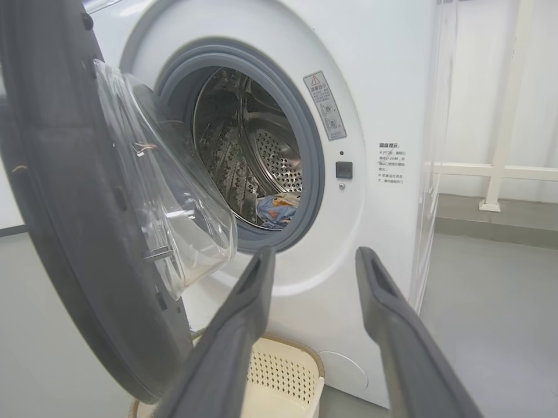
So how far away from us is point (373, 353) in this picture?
Roughly 17.6 in.
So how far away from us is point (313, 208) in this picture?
Roughly 16.6 in.
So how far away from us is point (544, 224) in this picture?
Roughly 36.0 in.
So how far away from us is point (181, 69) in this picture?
Roughly 18.2 in.
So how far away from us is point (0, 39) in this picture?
Roughly 6.2 in.
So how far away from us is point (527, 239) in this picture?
Roughly 36.4 in.
